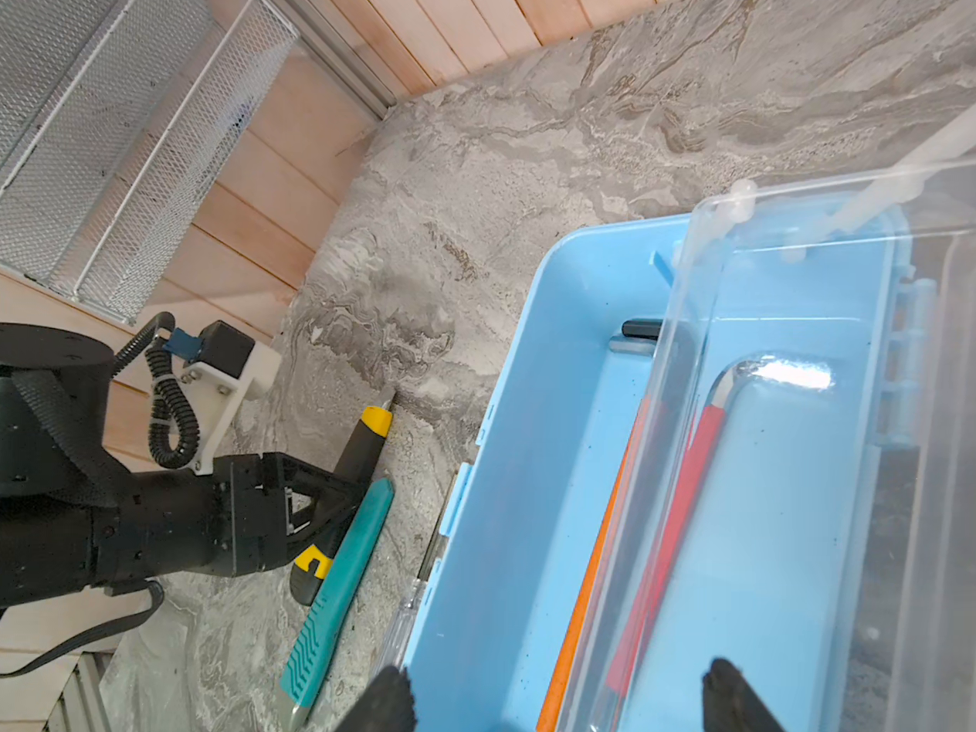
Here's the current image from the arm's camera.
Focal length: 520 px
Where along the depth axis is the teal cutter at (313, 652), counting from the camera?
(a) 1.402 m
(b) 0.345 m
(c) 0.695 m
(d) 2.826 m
(b)

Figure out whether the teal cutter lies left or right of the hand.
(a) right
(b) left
(b)

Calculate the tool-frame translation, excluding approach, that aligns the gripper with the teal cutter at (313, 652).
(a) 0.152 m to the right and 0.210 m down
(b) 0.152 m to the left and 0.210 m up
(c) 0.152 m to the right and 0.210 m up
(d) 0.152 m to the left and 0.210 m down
(d)

